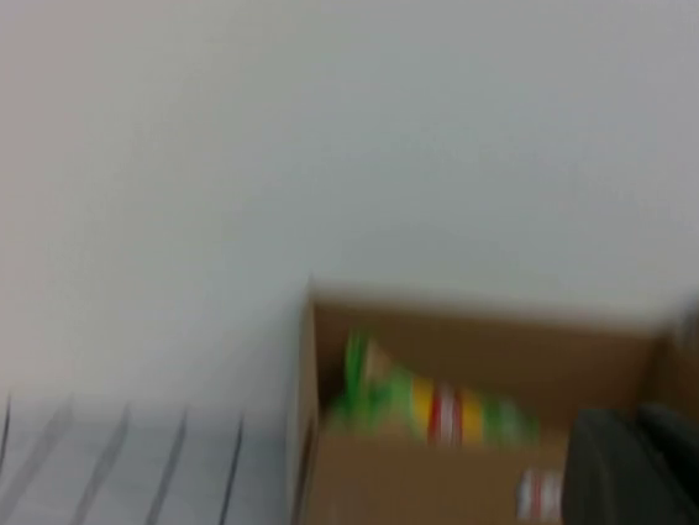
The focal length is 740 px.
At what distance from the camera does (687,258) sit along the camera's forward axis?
62.8 centimetres

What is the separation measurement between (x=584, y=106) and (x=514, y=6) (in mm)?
94

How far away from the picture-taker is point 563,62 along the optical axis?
22.02 inches

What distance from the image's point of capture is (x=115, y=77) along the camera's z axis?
0.551 meters

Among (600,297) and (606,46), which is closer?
(606,46)

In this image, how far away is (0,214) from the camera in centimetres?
58.3

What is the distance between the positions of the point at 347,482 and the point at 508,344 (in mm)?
258

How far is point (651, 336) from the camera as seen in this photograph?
0.638 meters

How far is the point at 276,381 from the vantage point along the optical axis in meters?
0.650

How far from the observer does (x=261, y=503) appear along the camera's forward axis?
585 mm

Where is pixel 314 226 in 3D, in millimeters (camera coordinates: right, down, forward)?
(-28, -29, 601)

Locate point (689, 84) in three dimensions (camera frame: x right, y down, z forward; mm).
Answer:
(255, -133, 570)

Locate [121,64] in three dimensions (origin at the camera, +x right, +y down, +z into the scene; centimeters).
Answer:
(-16.7, -14.5, 54.8)

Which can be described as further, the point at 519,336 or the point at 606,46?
the point at 519,336

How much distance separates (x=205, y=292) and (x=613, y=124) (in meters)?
0.348

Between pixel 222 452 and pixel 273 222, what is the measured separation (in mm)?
208

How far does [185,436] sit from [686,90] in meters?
0.495

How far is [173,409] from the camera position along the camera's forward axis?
25.73 inches

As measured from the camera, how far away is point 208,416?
65.8 cm

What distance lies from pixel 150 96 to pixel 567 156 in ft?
1.056
